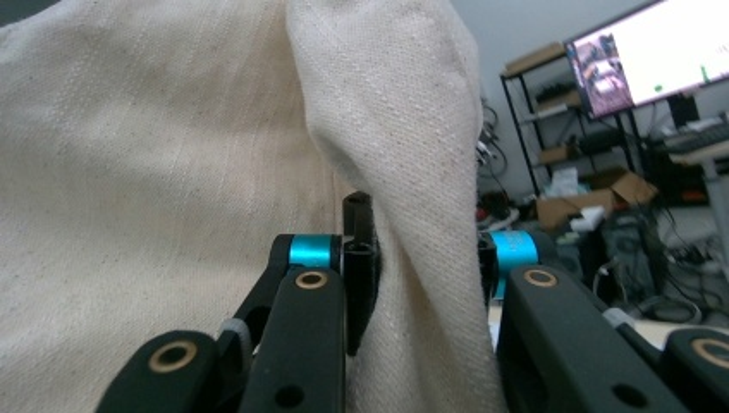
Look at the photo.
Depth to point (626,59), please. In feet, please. Roughly 4.8 ft
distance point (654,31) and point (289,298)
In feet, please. Roughly 6.0 ft
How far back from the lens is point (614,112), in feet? Roughly 5.1 ft
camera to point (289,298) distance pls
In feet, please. Roughly 0.2 ft
